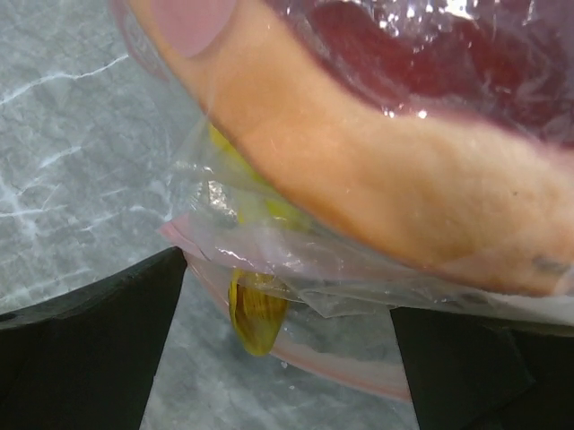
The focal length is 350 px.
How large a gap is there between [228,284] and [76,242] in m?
0.090

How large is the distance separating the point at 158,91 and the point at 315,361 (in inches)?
6.21

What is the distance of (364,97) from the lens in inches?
2.70

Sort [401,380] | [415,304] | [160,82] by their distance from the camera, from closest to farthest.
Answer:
[415,304] → [401,380] → [160,82]

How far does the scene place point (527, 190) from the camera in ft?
0.208

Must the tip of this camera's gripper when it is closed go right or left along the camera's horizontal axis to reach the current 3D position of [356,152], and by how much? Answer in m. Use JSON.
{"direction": "right", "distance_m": 0.018}

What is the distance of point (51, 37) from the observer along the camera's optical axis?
195 millimetres

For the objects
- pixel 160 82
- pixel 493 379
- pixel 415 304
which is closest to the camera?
pixel 493 379

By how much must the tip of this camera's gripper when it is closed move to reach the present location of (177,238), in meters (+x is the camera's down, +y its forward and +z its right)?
(-0.006, 0.027, -0.053)

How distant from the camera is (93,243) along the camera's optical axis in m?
0.189

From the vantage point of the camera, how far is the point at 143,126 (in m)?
0.185

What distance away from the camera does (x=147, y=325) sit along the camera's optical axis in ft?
0.370

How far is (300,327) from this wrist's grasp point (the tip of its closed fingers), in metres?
0.042

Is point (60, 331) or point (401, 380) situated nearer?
point (60, 331)

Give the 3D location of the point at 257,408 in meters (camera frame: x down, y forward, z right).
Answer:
(0.096, 0.172, -0.018)

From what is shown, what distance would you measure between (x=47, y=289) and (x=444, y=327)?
20.4 cm

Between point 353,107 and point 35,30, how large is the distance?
220mm

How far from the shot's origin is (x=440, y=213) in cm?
6.7

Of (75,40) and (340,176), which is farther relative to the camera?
(75,40)

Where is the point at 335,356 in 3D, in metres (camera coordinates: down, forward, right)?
(0.068, 0.166, 0.020)

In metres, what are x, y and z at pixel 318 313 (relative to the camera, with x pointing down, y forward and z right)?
(0.048, 0.167, 0.012)

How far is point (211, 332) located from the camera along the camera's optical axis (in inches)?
6.96

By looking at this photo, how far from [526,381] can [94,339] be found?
0.090m

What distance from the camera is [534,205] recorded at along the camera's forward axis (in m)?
0.064

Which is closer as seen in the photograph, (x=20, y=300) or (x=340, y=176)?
(x=340, y=176)

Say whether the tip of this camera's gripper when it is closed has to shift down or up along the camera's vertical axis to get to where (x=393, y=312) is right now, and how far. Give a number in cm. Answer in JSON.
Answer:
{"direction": "down", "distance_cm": 1.8}

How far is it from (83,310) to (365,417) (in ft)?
0.449
